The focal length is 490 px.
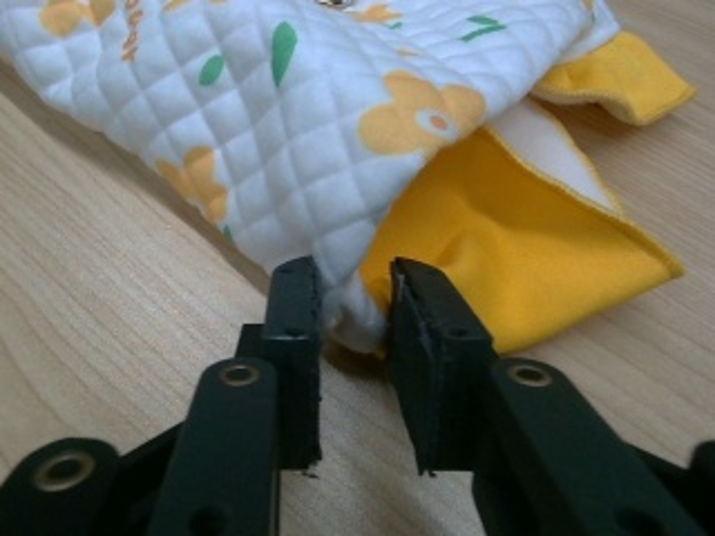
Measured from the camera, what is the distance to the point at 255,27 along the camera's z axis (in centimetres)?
9.2

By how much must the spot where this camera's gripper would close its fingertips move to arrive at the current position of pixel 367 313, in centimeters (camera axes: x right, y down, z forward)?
(0.4, 0.2, -2.0)

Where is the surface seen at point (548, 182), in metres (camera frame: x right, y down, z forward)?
(0.039, -0.018, 0.104)

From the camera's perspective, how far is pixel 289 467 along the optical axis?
75 mm

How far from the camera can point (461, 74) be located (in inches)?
3.82

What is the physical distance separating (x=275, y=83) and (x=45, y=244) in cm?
7.9

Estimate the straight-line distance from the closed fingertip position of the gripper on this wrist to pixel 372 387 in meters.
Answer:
0.021

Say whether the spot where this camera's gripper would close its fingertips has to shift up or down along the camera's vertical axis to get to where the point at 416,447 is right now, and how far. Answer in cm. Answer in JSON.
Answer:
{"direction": "down", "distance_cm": 2.3}

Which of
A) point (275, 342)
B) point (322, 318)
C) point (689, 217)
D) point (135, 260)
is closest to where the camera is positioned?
point (275, 342)

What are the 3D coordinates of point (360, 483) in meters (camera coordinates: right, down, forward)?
(0.001, 0.045, 0.102)

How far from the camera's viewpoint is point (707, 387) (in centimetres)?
12.4

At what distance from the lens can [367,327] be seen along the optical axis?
0.093 m

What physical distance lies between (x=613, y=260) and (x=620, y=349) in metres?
0.035

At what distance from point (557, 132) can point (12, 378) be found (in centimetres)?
14.6

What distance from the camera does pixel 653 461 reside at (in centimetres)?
6.5

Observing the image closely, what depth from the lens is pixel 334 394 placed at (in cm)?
11.2

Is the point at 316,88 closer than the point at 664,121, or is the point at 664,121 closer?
the point at 316,88

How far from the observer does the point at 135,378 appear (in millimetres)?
107

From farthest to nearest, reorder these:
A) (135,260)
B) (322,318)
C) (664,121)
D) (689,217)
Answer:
(664,121)
(689,217)
(135,260)
(322,318)

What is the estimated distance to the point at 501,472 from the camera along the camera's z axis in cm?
6.8

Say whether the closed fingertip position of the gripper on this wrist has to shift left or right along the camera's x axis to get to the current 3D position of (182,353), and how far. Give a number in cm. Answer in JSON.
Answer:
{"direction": "left", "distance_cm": 4.0}

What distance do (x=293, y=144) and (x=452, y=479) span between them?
0.078 meters

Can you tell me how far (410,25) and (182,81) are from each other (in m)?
0.059

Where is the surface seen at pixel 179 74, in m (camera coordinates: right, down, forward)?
(-0.044, -0.048, 0.116)

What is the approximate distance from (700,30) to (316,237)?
0.682 ft

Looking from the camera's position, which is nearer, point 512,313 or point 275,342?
point 275,342

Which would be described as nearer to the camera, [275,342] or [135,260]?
[275,342]
